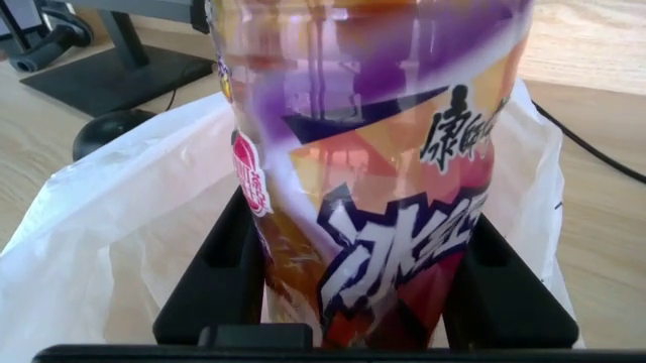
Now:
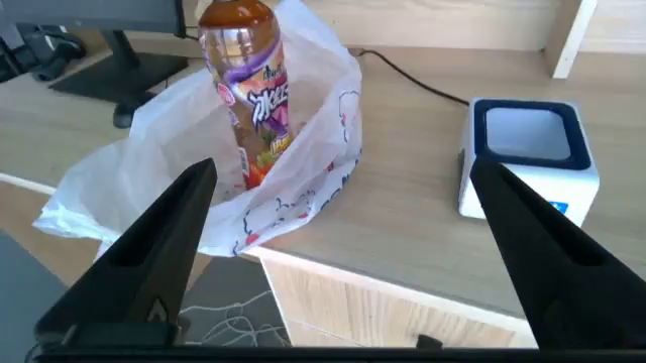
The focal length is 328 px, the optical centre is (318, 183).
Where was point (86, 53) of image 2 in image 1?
[91, 42]
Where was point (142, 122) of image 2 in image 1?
[54, 207]
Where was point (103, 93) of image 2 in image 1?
[84, 100]
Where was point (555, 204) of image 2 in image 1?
out of view
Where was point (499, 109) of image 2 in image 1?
out of view
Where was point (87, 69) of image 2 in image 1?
[78, 61]
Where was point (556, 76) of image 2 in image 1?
out of view
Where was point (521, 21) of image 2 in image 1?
out of view
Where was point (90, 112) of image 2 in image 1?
[55, 127]
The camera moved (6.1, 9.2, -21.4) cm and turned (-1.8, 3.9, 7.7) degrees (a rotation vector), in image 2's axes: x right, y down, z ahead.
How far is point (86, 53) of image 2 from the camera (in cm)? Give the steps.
Match in image 1: (91, 42)
Lens distortion: small
Without the rotation = (91, 42) rotated by (1.8, -3.9, -7.7) degrees = (34, 57)
Shift in x = 34 - 86 = -52 px
Pixels from centre = 34 - 318 = -284 px
Depth = (focal length * move right - pixels from centre * move ahead) / shift = (328 * 6.1 - (-284) * (-21.4)) / (-52) = (2000.8 - 6077.6) / (-52) = -4076.8 / (-52) = 78.4 cm
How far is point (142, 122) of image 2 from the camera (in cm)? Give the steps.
Match in image 1: (54, 207)
Lens distortion: small
Without the rotation = (54, 207) rotated by (1.8, -3.9, -7.7) degrees = (22, 236)
Shift in x = 22 - 142 = -120 px
Pixels from centre = 22 - 318 = -296 px
Depth = (focal length * move right - pixels from centre * move ahead) / shift = (328 * 6.1 - (-296) * (-21.4)) / (-120) = (2000.8 - 6334.4) / (-120) = -4333.6 / (-120) = 36.1 cm
